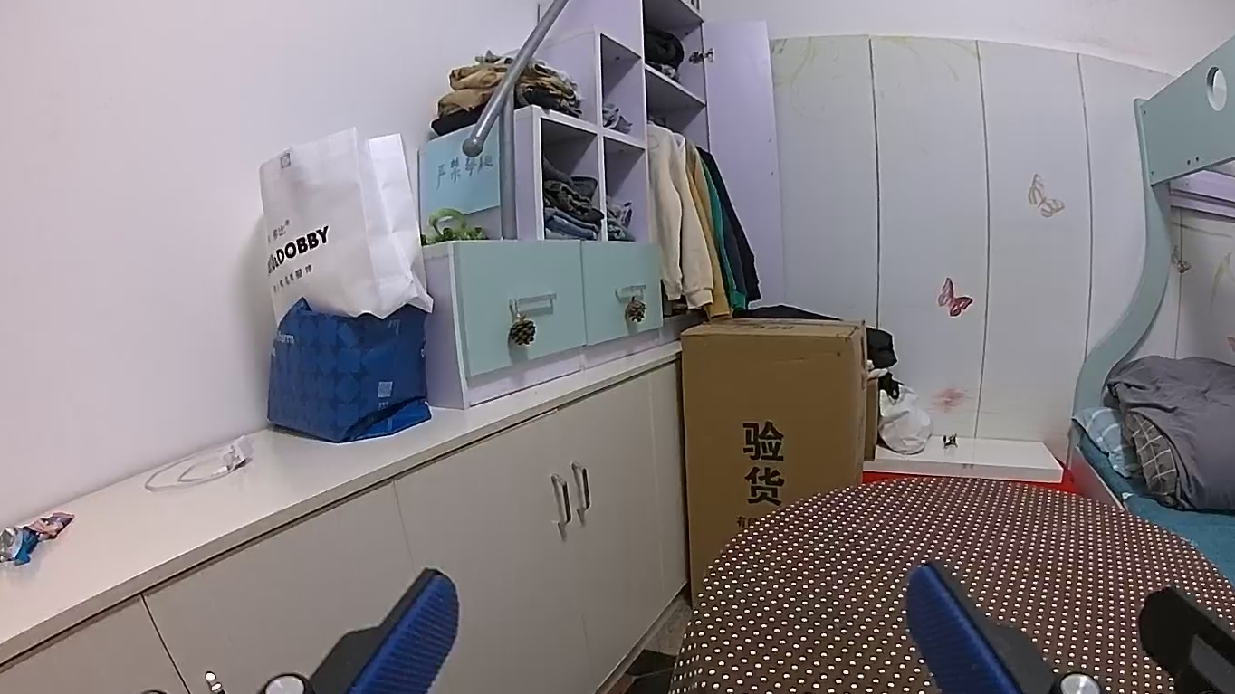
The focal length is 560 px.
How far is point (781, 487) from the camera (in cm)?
140.5
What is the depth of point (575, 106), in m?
1.202
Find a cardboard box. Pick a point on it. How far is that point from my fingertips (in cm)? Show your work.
Where the fingertips would meet: at (676, 560), depth ≈ 13.1 cm
Cardboard box: at (772, 393), depth ≈ 135.0 cm
Forward = object depth − fingertip depth = 135.0 − 13.1 = 121.9 cm
Right of the fingertips ≈ 23.4 cm
Down from the fingertips ≈ -9.1 cm
Straight-line distance = √(forward² + right² + down²) = √(121.9² + 23.4² + (-9.1)²) = 124.5 cm
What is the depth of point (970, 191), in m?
1.614
